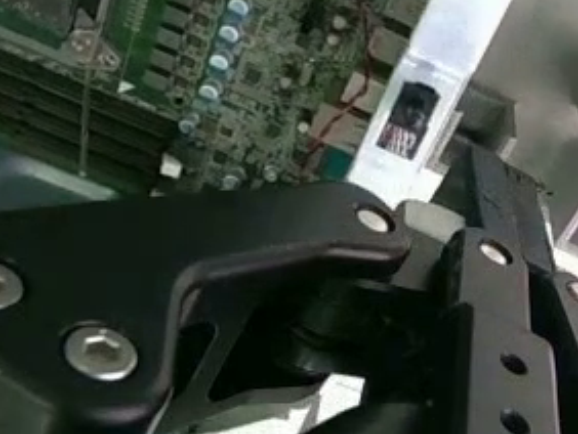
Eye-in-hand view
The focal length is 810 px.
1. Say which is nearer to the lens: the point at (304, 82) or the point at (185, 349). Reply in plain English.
The point at (185, 349).
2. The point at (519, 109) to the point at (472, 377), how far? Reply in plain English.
approx 11.6 inches
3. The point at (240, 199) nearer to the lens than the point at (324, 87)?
yep
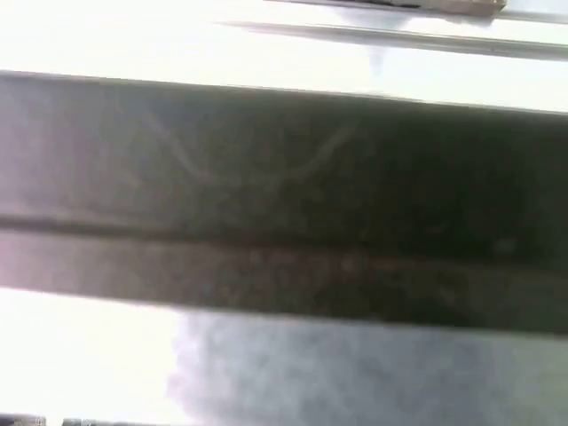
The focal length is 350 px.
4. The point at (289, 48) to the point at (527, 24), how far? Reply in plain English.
approx 5.6 inches
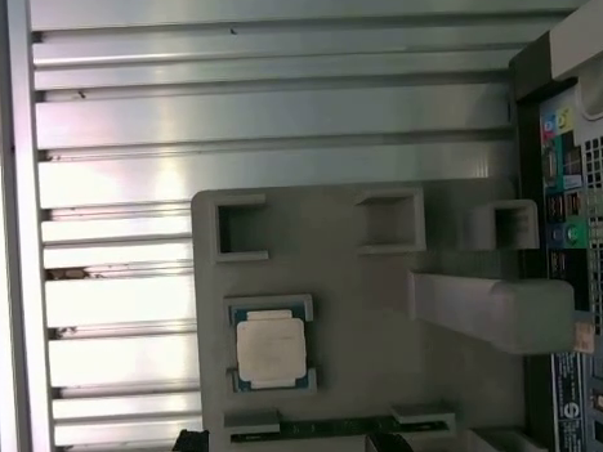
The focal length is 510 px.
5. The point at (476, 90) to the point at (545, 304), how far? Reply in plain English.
approx 7.8 inches
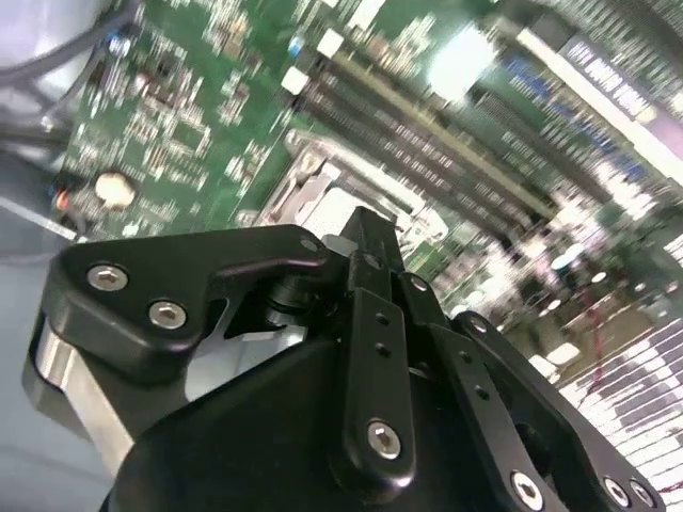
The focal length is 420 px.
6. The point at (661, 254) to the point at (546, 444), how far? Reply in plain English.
approx 7.6 inches
